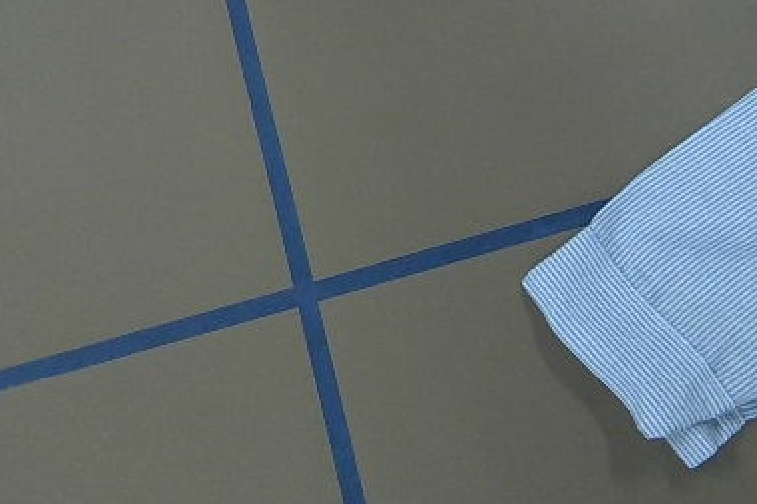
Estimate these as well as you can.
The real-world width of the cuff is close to 4.2 centimeters.
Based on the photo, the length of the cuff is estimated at 11.4 centimeters.
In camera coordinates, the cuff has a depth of 43.5 centimeters.
